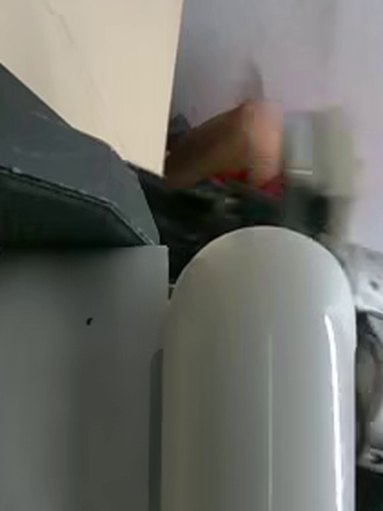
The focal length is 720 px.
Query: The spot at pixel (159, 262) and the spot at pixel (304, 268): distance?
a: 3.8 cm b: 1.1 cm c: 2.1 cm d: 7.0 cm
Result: c
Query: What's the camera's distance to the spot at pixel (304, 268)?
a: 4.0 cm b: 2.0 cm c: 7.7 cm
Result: c
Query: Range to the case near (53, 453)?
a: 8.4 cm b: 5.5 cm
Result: a
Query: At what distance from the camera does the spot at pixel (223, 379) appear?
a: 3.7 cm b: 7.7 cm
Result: b
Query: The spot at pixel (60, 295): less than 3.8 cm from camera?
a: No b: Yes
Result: a
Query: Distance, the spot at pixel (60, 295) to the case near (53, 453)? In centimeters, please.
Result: 1.9 cm
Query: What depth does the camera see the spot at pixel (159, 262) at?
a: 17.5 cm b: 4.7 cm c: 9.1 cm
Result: c
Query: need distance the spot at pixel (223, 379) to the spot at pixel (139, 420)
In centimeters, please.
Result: 1.3 cm
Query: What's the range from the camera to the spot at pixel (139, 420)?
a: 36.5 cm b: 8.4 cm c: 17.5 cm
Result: b
